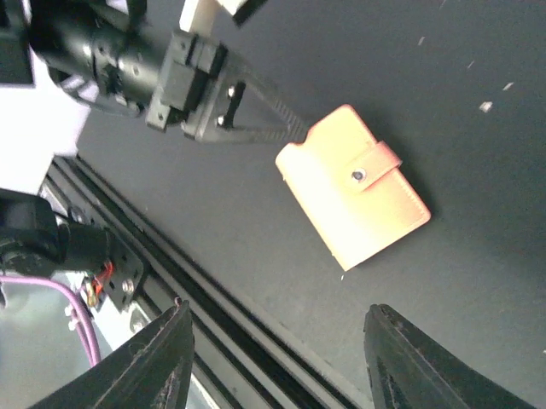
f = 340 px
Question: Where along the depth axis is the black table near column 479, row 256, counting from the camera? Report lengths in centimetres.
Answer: Looking through the camera, the black table near column 479, row 256 is about 21.8 cm away.

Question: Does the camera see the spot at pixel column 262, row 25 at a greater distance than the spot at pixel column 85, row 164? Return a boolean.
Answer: false

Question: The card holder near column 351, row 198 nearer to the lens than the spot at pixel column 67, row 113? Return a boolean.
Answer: true

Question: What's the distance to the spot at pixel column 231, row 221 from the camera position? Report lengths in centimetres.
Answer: The camera is separated from the spot at pixel column 231, row 221 by 34.9 cm.

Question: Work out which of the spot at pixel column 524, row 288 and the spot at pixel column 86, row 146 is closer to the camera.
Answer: For the spot at pixel column 524, row 288 versus the spot at pixel column 86, row 146, closer to the camera is the spot at pixel column 524, row 288.

